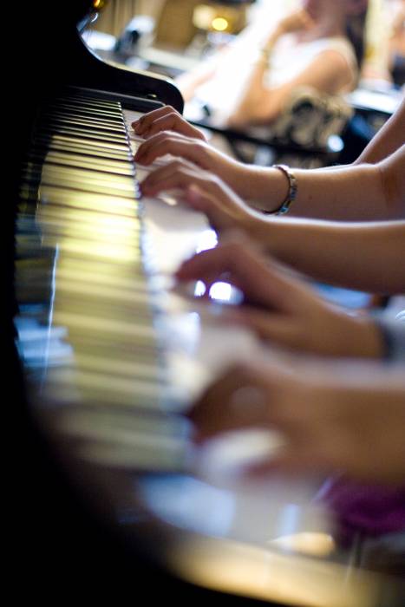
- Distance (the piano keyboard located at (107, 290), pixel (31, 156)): 0.45 meters
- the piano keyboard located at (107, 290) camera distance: 1.66 meters
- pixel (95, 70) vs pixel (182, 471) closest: Pixel (182, 471)
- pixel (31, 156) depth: 2.00 meters
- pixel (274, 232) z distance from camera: 1.99 meters
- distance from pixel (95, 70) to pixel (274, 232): 0.75 meters
